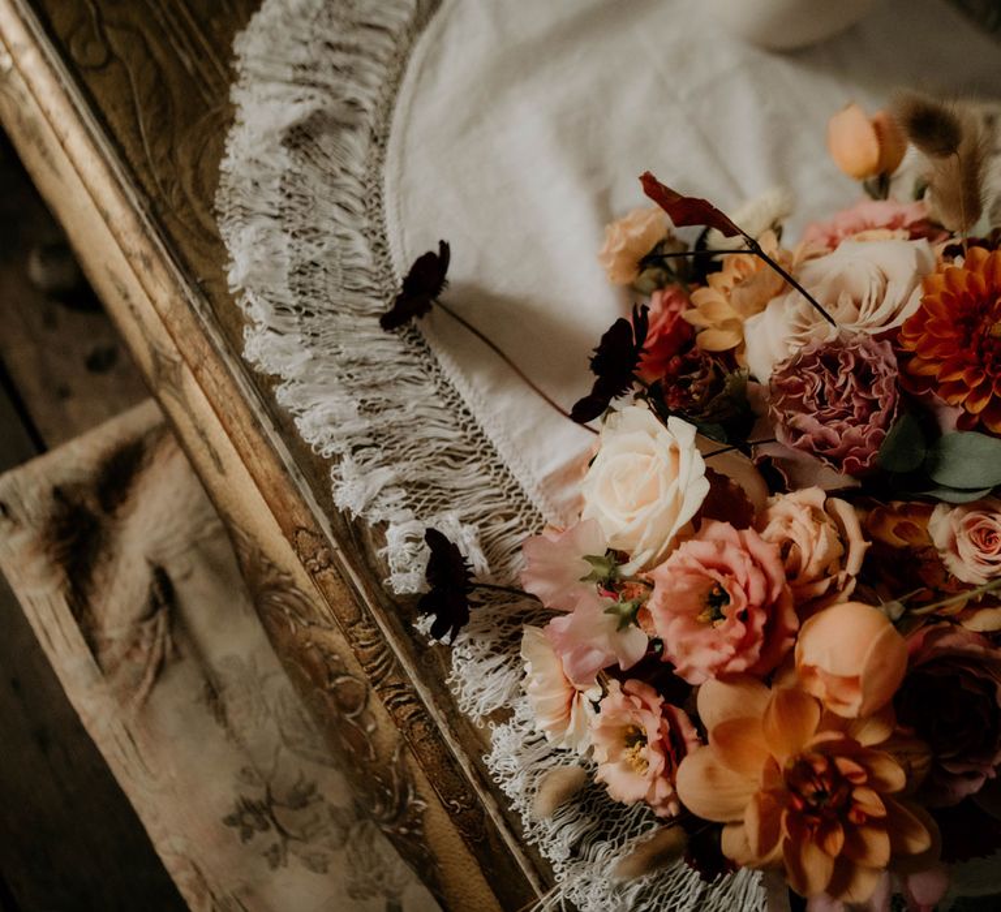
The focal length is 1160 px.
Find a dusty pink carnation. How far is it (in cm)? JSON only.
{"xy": [722, 605], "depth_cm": 45.8}
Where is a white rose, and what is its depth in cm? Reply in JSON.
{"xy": [843, 296], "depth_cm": 50.8}
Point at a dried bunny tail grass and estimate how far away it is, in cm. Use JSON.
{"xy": [948, 155], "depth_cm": 50.9}
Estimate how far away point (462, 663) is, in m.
0.60
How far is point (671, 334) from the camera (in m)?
0.57
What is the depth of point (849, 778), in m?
0.43
